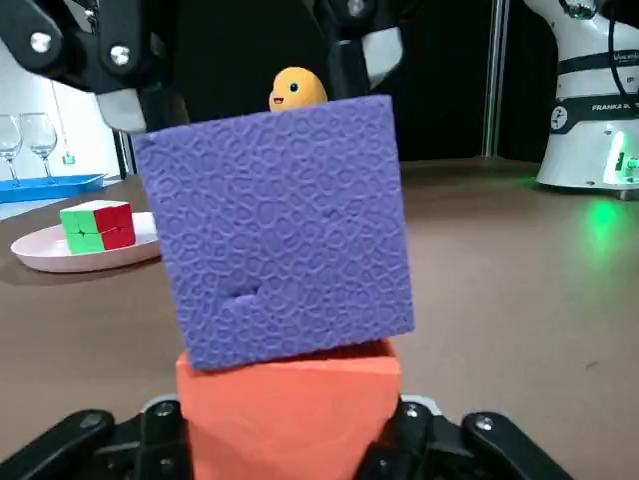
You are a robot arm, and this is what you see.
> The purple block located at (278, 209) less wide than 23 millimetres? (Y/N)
N
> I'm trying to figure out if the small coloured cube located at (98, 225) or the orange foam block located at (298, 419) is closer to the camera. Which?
orange foam block
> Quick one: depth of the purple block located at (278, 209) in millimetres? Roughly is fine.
86
